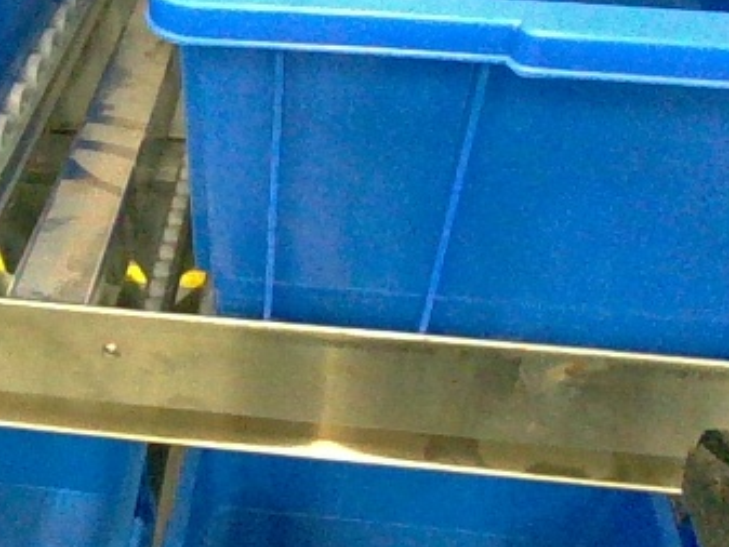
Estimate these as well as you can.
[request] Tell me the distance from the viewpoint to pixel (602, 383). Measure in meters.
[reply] Approximately 0.344 m
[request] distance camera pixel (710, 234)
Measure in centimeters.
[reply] Approximately 34.0 cm
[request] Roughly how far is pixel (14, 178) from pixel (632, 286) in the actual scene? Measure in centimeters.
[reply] Approximately 30.2 cm
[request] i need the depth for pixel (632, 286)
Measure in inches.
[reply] Approximately 14.3 in
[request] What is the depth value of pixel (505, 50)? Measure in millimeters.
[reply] Approximately 269 mm
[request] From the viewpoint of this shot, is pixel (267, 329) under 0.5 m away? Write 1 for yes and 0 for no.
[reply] 1
